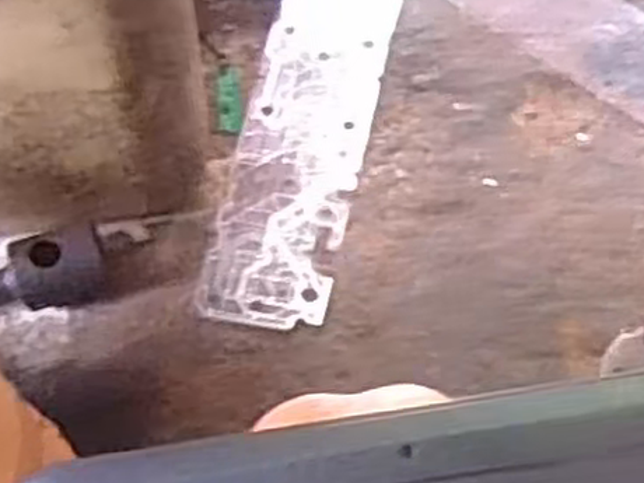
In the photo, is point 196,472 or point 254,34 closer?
point 196,472

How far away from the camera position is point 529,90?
952mm

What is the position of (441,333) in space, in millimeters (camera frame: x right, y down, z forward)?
(101, 78, 842)

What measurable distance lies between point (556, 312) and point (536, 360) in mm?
46

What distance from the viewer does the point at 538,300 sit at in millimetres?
851

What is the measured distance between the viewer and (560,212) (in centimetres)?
89.1

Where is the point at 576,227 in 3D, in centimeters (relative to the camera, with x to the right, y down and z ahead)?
(22.8, -1.3, 88.4)

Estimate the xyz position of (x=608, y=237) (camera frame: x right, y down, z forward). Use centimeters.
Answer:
(25.7, -0.4, 88.0)

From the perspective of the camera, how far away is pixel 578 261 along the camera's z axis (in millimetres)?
867

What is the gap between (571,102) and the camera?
0.947 metres

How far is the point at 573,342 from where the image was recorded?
0.833m

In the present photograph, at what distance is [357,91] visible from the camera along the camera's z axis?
0.946m

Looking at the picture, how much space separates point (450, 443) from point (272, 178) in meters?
0.621

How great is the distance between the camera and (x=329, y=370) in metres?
0.841

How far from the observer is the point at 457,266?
0.866m

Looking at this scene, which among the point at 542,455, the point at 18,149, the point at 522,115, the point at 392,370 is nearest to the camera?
the point at 542,455

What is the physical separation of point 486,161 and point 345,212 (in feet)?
0.459

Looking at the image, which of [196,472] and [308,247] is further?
[308,247]

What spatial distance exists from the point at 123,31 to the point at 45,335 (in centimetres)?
31.1

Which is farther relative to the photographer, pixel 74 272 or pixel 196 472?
pixel 74 272

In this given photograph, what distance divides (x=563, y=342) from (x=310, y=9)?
1.328 feet

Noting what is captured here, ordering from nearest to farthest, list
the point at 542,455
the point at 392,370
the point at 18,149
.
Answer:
the point at 542,455 < the point at 18,149 < the point at 392,370

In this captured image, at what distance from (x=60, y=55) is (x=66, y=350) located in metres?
0.278
